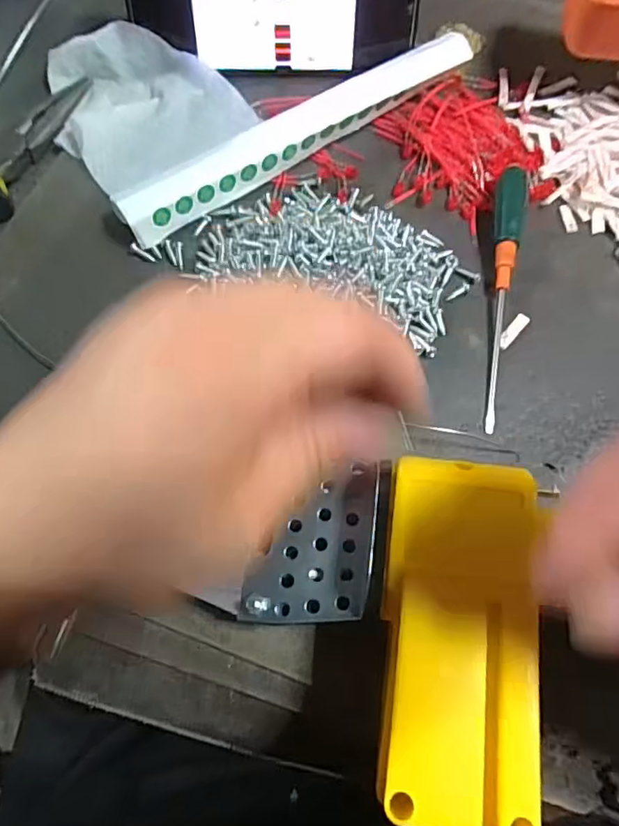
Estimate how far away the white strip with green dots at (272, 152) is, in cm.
30.2
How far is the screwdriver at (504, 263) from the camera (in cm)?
27.3
